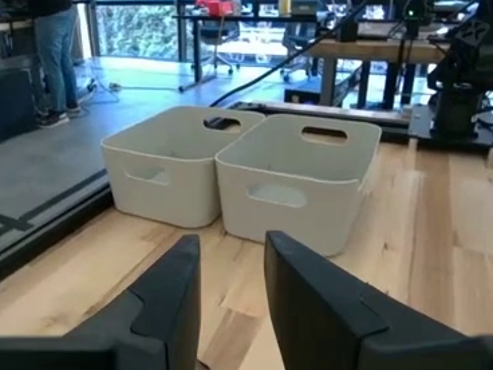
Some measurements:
- Which side would I find the white bin at pixel column 280, row 178 on relative to my fingers, left or right?
- Right.
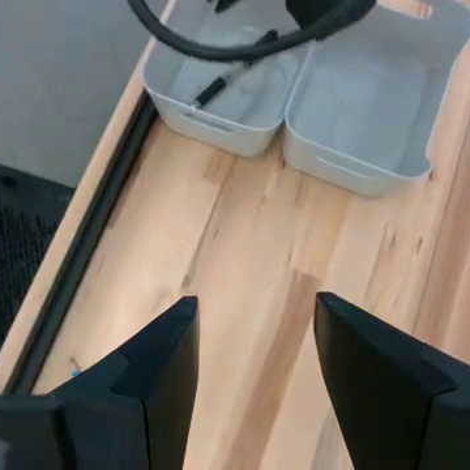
- Which side would I find the white bin at pixel column 370, row 90 on relative to my fingers, left or right?
- Right.
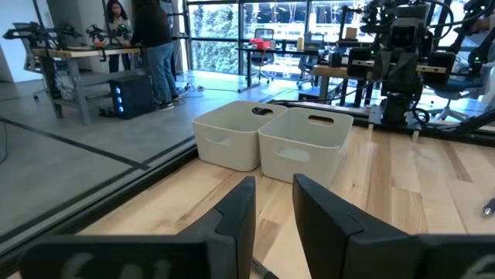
- Which side would I find the white bin at pixel column 229, row 149 on relative to my fingers, left or right?
- Left.
